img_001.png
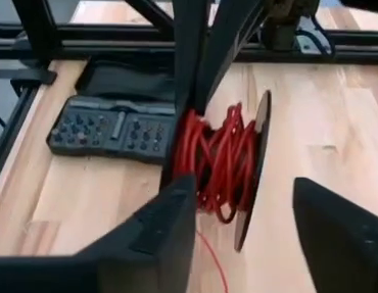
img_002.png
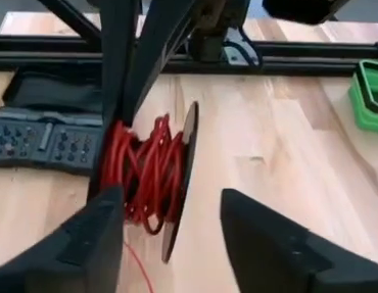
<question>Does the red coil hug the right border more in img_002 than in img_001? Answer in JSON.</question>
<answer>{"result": "no"}</answer>
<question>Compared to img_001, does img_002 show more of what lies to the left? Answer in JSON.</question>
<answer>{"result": "no"}</answer>
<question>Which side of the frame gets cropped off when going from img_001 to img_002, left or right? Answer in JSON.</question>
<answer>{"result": "left"}</answer>
